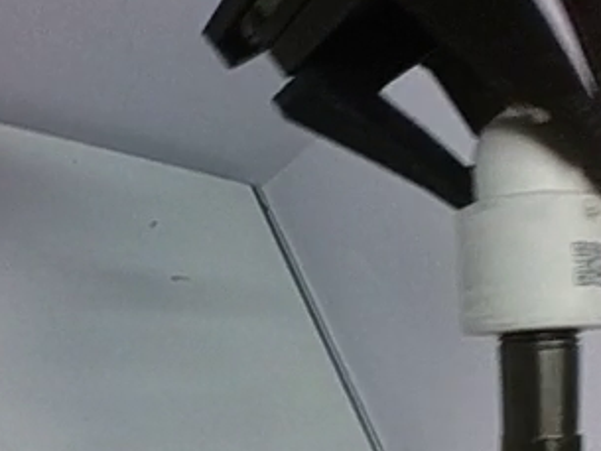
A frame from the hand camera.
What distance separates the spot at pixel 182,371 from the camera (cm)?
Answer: 56.2 cm
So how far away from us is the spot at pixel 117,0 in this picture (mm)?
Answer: 551 mm
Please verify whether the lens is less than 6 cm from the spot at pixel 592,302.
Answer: no
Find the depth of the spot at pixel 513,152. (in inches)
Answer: 5.7 in
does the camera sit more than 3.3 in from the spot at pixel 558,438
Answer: yes
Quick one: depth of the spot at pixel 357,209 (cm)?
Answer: 81.0 cm
